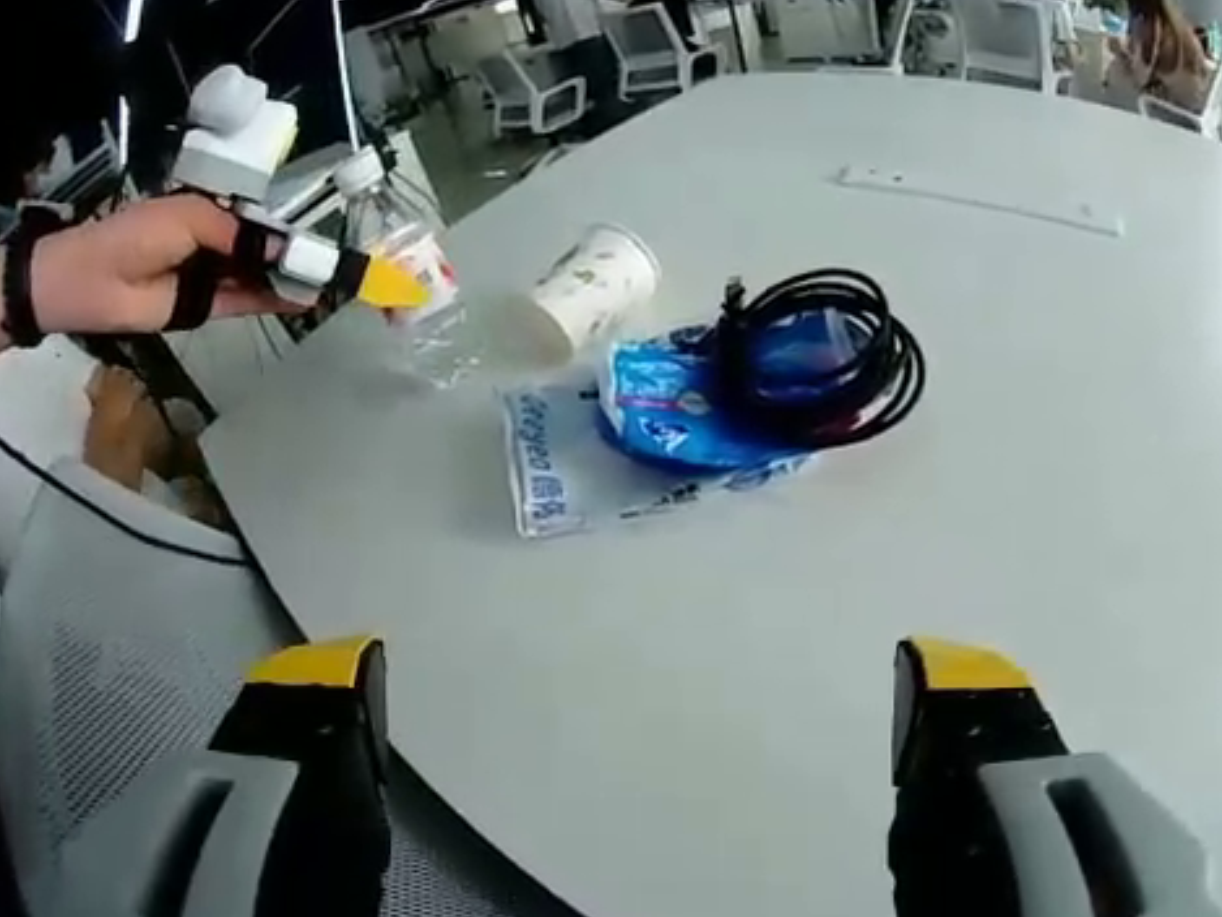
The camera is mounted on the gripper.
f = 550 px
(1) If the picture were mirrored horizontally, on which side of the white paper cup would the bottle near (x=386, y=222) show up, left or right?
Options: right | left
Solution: right
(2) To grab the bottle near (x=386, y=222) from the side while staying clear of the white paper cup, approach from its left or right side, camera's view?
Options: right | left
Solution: left
